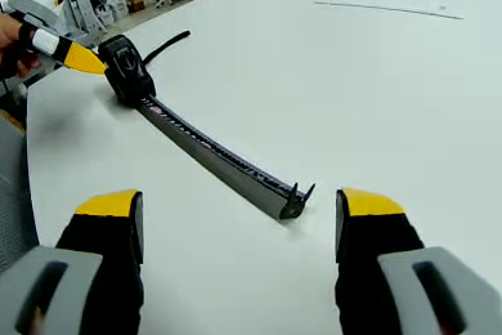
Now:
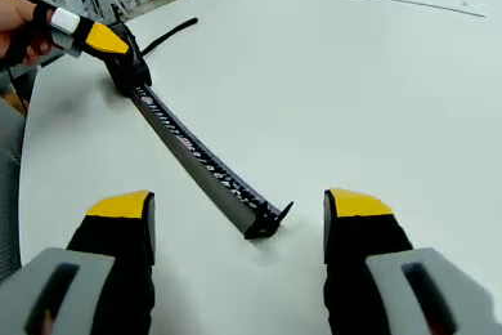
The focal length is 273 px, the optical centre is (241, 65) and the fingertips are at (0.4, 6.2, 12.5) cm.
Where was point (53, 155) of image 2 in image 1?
[63, 167]
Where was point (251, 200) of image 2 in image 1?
[279, 188]
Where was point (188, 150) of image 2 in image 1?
[212, 155]
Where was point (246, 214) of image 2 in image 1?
[275, 201]
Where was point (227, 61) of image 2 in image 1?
[227, 70]
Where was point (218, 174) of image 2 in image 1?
[244, 172]
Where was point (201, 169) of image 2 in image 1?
[226, 169]
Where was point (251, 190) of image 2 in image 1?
[277, 181]
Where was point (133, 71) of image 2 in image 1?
[138, 83]
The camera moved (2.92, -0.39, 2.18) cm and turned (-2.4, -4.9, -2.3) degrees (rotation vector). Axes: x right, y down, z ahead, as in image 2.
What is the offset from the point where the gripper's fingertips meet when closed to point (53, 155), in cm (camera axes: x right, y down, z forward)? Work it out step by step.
Match in image 1: (63, 167)
Lens distortion: too large to triangulate
Estimated depth ~ 23.8 cm
Right of the camera ~ -20.9 cm
Down from the camera ~ 10.0 cm
From the fingertips = (right, down, depth) - fingertips = (-20.9, 10.0, 23.8) - (0.4, 6.2, 12.5) = (-21.3, 3.8, 11.3) cm
Would the fingertips close on that exact spot? no
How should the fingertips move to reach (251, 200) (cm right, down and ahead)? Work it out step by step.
Match in image 1: (279, 188)
Lens distortion: noticeable, but triangulation still works here
Without the rotation = (279, 188) rotated by (2.4, 4.9, 2.3) degrees = (297, 178)
Disparity in x = 297 - 251 = 46 px
Pixels from centre = 297 - 241 = 56 px
Depth = (focal length * move right - pixels from centre * move ahead) / disparity = (273 * 2.92 - 56 * 2.18) / 46 = (797.16 - 122.08) / 46 = 675.08 / 46 = 14.7 cm
Right of the camera ~ 0.6 cm
Down from the camera ~ 8.0 cm
From the fingertips = (right, down, depth) - fingertips = (0.6, 8.0, 14.7) - (0.4, 6.2, 12.5) = (0.2, 1.8, 2.2) cm
Would the fingertips close on that exact spot? no
